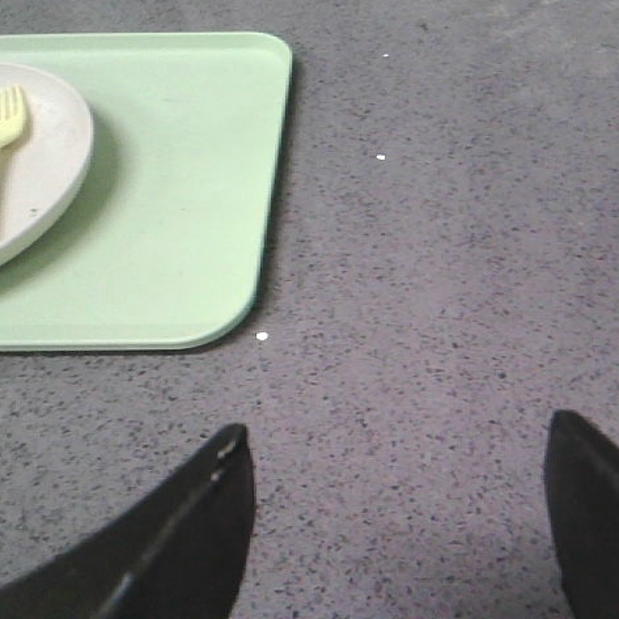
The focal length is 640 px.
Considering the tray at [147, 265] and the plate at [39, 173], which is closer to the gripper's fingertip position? The tray.
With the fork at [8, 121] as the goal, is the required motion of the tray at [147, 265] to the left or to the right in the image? Left.
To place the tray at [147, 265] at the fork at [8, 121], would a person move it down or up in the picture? Up.
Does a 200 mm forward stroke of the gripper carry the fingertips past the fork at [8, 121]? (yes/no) No.
